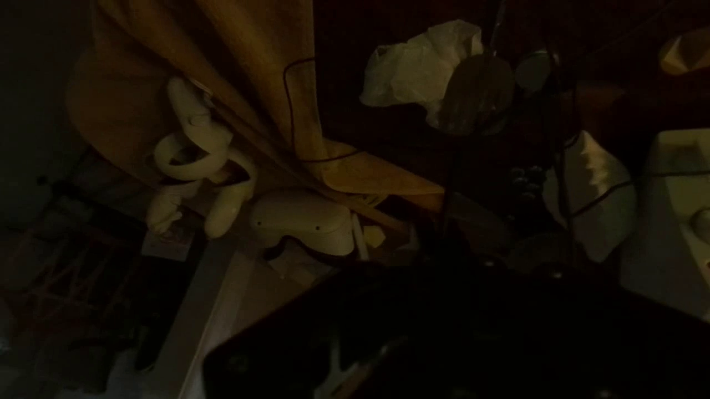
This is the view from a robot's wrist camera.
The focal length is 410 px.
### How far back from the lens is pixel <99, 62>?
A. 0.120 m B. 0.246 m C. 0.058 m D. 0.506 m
D.

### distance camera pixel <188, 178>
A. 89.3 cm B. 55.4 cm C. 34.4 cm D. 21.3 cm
B.

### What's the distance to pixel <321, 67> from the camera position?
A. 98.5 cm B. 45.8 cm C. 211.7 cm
B.

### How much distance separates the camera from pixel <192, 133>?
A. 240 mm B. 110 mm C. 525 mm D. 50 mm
C.

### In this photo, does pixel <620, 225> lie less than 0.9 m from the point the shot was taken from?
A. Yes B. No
A.

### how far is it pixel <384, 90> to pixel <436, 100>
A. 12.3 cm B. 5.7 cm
B.

